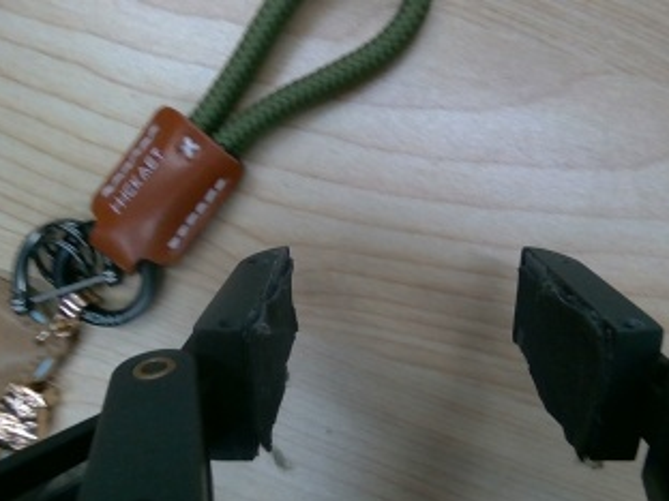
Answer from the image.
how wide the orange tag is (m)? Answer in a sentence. The orange tag is roughly 0.024 m across.
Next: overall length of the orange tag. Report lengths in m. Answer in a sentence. Measured along its longest side, the orange tag is about 0.038 m.
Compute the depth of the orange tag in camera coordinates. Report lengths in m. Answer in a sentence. From the look of it, the orange tag is 0.109 m from the camera.
